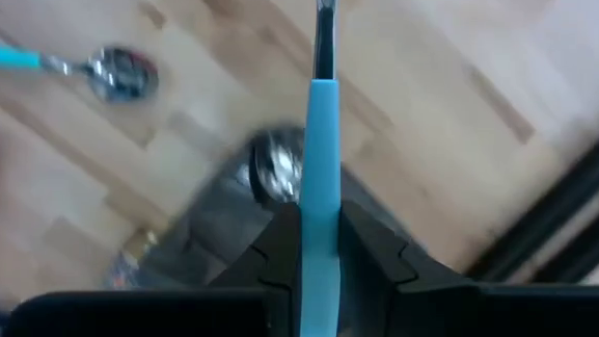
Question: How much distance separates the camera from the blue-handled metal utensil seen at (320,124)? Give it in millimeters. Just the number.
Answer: 100

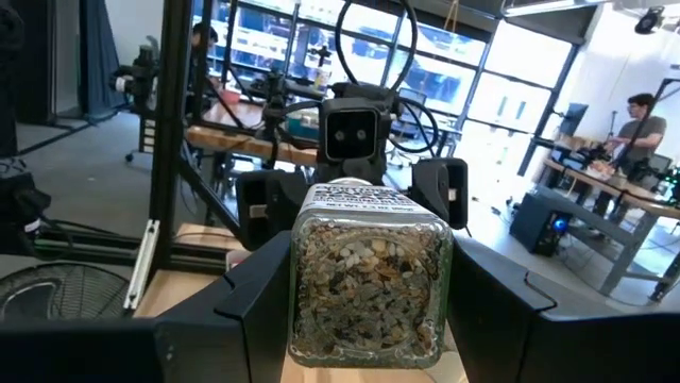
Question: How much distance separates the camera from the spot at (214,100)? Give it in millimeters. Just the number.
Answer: 2061

